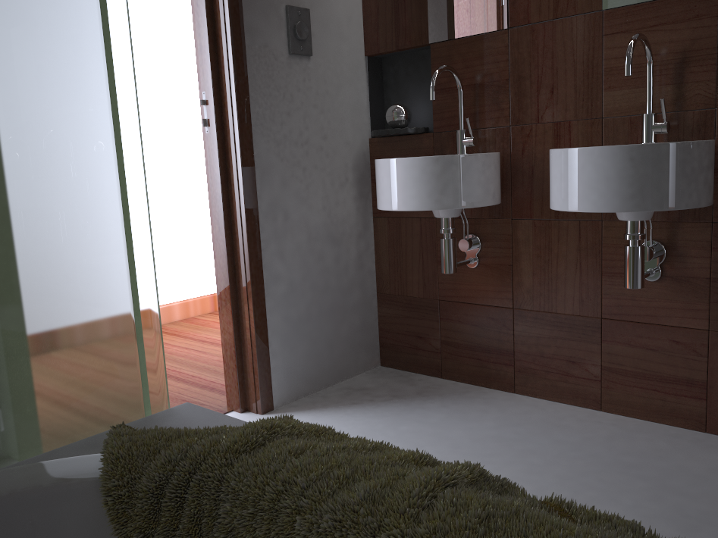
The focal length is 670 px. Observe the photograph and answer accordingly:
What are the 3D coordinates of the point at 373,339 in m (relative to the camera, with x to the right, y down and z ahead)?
(0.06, 0.29, 2.81)

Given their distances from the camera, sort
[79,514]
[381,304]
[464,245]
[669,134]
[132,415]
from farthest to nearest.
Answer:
[381,304], [464,245], [669,134], [132,415], [79,514]

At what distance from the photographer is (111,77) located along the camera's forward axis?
1.08 meters

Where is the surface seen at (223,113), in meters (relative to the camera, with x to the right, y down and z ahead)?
(-0.45, -0.52, 2.24)

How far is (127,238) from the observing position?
1122 mm

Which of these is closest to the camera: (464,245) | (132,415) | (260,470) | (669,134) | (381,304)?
(260,470)

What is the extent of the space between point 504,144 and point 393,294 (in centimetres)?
77

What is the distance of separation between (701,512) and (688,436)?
0.46 meters

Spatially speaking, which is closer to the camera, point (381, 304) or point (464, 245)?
point (464, 245)

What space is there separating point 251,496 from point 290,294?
5.53ft

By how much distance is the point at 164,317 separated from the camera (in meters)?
3.84

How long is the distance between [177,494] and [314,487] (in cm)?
18

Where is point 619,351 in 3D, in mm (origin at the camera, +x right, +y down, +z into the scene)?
(834, 264, 2168)

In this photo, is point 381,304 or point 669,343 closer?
point 669,343

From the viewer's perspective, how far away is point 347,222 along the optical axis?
104 inches

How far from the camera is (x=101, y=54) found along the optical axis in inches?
42.0

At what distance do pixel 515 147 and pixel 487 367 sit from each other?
808mm

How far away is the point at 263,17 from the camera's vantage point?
2261 mm

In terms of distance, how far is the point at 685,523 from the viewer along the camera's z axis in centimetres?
156

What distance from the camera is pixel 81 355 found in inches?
42.3

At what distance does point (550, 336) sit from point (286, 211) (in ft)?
3.35

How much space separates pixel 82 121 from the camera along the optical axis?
1.05m

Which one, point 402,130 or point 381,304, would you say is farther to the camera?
point 381,304
